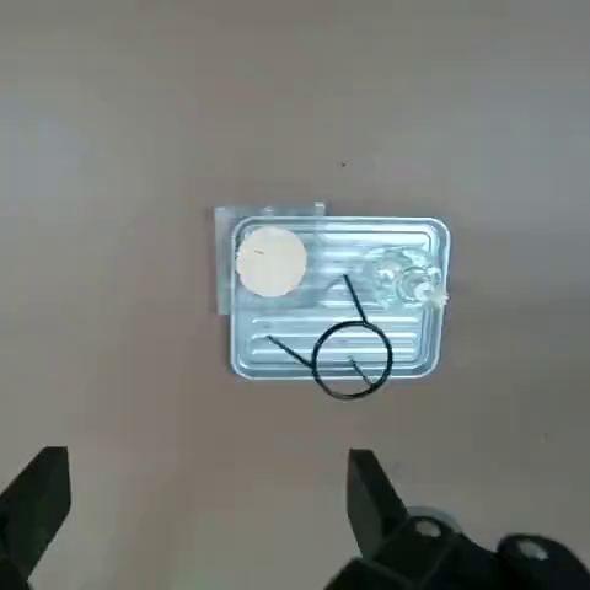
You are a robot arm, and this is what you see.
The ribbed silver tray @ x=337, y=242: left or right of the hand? right
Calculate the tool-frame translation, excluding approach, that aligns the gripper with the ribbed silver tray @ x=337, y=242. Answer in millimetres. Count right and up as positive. 120, 68
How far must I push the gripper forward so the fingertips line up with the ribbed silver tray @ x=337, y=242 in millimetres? 425
